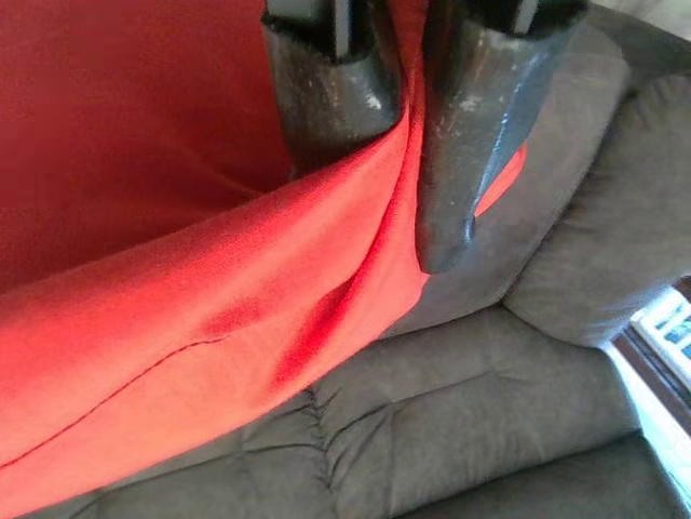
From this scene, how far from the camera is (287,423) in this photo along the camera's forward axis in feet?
2.663

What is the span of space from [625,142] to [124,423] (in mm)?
689

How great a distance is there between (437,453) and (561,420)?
271 millimetres

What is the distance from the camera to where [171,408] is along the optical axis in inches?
2.94

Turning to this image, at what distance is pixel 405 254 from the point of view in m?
0.077

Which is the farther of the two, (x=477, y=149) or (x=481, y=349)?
(x=481, y=349)

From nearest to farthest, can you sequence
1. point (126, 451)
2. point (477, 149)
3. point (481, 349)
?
point (477, 149) < point (126, 451) < point (481, 349)

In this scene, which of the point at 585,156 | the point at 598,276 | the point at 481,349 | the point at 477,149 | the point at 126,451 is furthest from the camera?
the point at 481,349

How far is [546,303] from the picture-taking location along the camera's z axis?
0.857 metres

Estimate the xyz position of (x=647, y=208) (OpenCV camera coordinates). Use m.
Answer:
(0.433, -0.083, 0.612)

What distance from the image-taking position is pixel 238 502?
0.744m

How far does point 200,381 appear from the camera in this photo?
7.3 cm

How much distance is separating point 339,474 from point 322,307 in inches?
32.55

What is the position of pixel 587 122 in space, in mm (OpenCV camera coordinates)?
(330, -197, 583)

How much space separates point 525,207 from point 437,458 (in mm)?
500

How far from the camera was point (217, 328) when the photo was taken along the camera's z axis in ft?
0.211

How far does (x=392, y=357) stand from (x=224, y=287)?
0.822m

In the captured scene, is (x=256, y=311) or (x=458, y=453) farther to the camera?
(x=458, y=453)

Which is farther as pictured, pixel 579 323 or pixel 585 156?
pixel 579 323

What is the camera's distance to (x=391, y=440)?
82.0 cm

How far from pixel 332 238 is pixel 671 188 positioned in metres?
0.691

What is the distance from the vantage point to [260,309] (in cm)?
6.6

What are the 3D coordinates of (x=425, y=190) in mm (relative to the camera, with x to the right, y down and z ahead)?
(12, -11, 65)
